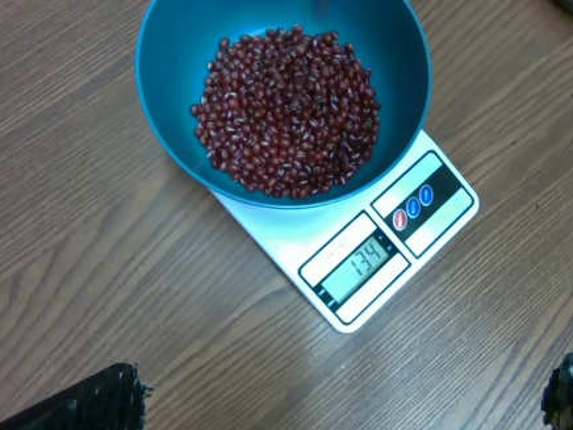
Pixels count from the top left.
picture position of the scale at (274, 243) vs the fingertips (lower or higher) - higher
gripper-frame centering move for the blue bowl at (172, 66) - left 11.1cm / up 5.2cm
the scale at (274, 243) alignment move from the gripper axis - left 5.5cm / down 6.6cm
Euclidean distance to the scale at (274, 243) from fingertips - 21.9cm
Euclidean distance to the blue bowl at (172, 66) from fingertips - 24.5cm
